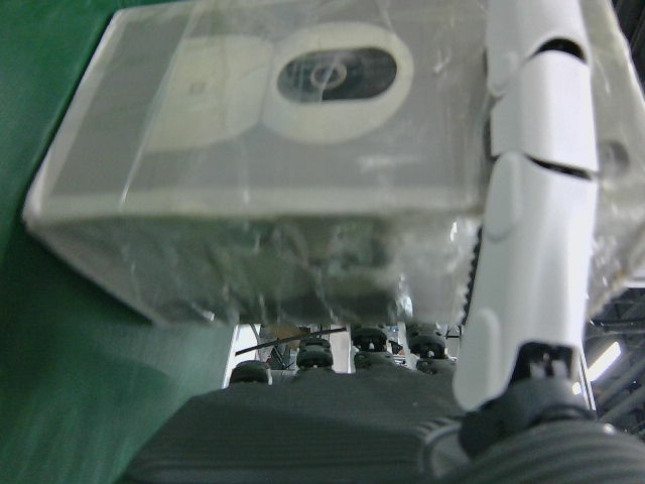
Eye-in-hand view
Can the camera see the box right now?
Yep.
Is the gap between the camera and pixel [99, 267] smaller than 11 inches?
Yep.
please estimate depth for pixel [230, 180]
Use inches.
4.8 inches.
